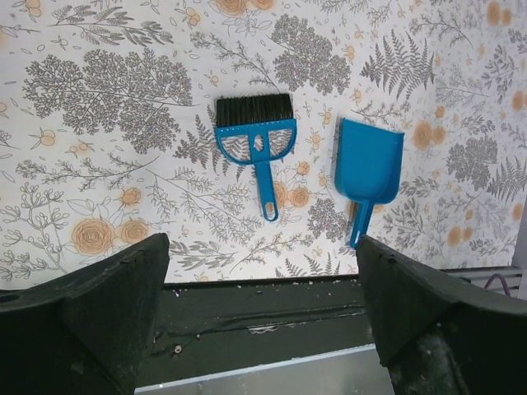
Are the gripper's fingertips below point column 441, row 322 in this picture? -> No.
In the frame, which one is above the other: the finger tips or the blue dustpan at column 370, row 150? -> The blue dustpan at column 370, row 150 appears above the finger tips in the frame.
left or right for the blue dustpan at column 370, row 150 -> Right, that's it.
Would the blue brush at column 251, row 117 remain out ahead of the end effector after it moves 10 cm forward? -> Yes.
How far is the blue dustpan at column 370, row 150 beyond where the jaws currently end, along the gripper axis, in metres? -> 0.288 m.
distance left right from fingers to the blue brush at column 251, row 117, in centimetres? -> Probably 1.5 cm to the left.
